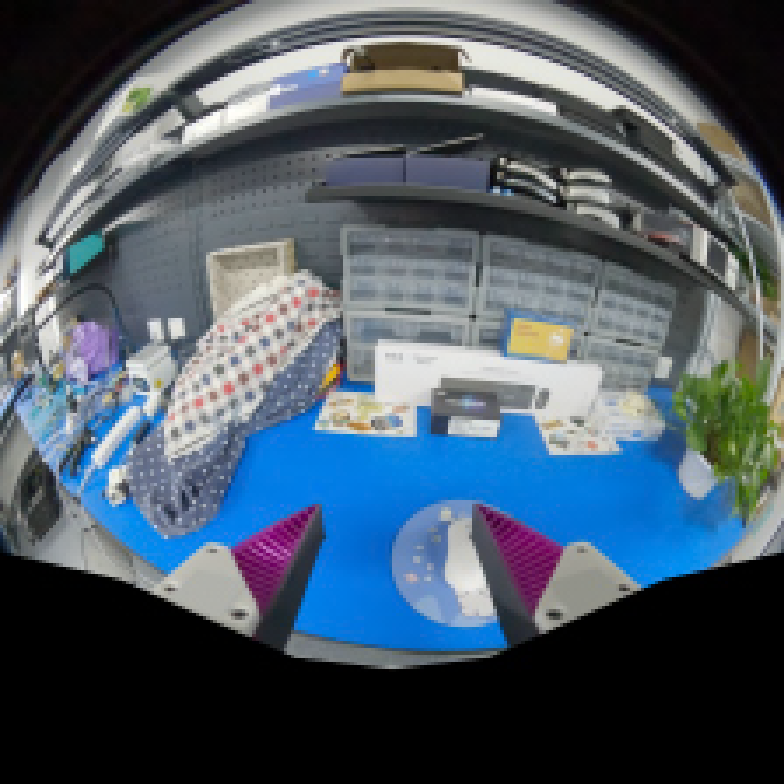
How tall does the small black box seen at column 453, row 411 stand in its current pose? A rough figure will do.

5 cm

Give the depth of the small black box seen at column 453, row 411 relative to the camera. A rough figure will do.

60 cm

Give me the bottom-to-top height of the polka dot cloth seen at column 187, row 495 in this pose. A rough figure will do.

13 cm

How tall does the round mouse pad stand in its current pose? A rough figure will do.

4 cm

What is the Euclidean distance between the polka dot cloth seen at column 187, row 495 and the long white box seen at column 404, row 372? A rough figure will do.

49 cm

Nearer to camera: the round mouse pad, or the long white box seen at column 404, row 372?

the round mouse pad

